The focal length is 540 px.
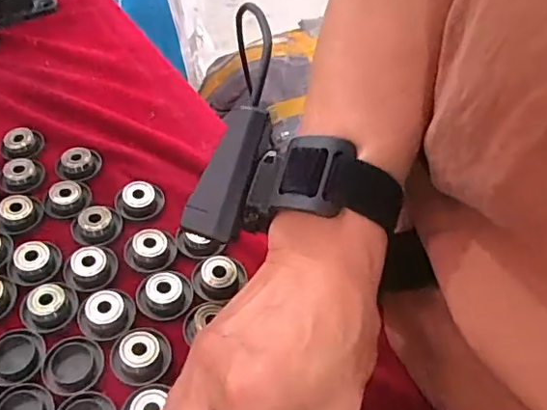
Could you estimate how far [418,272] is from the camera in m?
0.264

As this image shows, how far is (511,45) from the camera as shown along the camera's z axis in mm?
161

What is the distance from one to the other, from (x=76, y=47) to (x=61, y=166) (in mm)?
157

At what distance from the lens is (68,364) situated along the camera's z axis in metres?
0.285

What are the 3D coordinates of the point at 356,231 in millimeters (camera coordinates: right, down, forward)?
(34, 11, 229)

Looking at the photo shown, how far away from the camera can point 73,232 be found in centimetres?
34.2

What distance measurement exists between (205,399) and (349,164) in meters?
0.113

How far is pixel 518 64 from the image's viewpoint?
0.160 m

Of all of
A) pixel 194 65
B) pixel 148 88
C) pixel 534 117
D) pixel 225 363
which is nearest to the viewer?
pixel 534 117

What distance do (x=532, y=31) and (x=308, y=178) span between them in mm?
102

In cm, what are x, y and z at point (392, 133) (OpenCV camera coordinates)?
(4.9, -3.0, 23.4)

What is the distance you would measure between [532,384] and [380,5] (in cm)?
16.7

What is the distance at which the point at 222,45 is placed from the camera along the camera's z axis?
1887 millimetres

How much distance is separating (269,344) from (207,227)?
76mm

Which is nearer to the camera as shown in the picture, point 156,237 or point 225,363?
point 225,363

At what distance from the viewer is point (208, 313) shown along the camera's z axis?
30.5 centimetres

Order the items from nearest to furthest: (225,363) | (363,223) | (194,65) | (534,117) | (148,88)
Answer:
(534,117) → (225,363) → (363,223) → (148,88) → (194,65)

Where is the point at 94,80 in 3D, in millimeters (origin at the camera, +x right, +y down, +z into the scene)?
(-155, -107, 452)

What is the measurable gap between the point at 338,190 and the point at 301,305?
0.163ft

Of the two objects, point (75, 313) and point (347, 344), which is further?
point (75, 313)

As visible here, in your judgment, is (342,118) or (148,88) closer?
(342,118)

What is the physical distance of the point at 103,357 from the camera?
0.952ft

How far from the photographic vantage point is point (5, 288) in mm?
312
